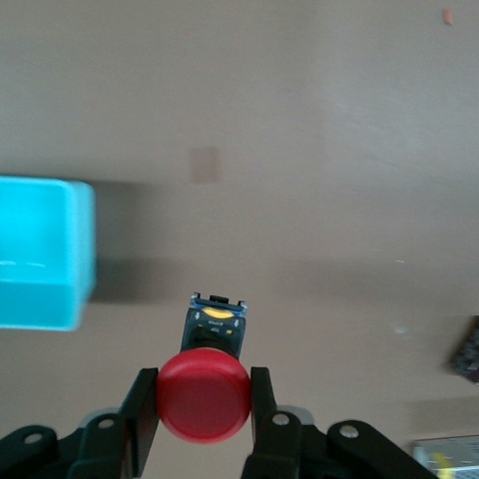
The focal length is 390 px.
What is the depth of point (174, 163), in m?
0.321
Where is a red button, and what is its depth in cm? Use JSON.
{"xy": [202, 383], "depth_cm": 14.6}
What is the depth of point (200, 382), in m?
0.146
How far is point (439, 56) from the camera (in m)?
0.314
